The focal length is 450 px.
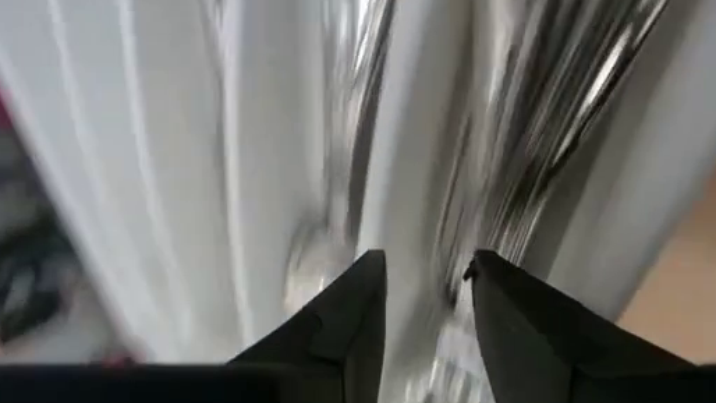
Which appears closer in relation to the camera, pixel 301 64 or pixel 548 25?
pixel 548 25

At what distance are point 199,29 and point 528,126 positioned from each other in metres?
0.132

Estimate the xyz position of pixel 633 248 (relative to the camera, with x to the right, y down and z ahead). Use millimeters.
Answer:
(67, 12, 105)

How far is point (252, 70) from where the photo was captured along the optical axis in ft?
0.502

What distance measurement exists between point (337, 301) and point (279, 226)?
4.38 inches

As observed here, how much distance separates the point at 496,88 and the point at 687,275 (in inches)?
2.79

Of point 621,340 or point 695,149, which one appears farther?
point 695,149

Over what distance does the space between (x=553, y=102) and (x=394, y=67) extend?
4.0 cm

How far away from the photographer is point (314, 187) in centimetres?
17.0

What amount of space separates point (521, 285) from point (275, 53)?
0.109 meters

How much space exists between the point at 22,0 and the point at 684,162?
0.905 feet

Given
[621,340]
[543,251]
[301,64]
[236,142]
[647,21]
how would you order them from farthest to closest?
1. [236,142]
2. [301,64]
3. [543,251]
4. [647,21]
5. [621,340]

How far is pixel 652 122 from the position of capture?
9.1 cm

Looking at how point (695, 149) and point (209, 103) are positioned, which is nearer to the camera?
point (695, 149)

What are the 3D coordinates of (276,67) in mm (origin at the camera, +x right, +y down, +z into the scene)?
(-27, -44, 151)

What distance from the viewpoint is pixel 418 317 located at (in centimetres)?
15.2

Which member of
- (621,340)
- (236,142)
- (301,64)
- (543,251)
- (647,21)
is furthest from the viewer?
(236,142)

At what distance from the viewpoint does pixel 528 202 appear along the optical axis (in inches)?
4.47

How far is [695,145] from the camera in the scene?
0.292 ft

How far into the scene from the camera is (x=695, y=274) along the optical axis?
0.109 m

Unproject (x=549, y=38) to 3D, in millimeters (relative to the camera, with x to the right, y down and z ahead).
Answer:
(41, -35, 93)

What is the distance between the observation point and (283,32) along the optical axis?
5.65 inches

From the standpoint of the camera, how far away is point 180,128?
20.5cm
